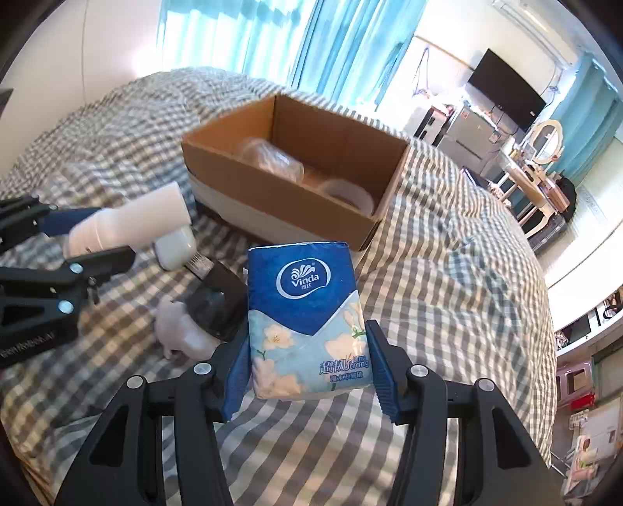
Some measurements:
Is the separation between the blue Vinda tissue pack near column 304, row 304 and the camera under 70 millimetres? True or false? false
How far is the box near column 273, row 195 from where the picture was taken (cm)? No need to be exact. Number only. 20
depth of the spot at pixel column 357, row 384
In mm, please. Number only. 88
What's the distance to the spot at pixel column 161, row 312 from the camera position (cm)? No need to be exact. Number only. 18
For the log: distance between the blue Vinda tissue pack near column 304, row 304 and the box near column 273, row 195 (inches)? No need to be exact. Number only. 5
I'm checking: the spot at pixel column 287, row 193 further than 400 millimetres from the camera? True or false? false
